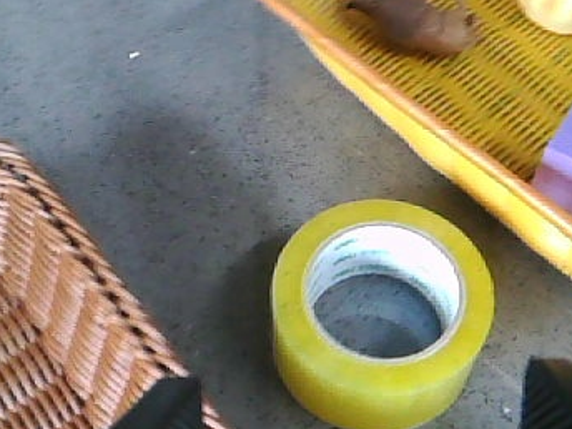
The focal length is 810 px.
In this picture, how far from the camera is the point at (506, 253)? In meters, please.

Close to 0.47 m.

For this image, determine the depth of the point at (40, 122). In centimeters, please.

Around 54 cm.

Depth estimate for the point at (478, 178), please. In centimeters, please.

Maybe 44 cm.

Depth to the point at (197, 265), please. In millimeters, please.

Close to 478 mm.

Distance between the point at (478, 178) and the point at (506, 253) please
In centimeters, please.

roughly 6 cm

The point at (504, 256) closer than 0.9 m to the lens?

yes

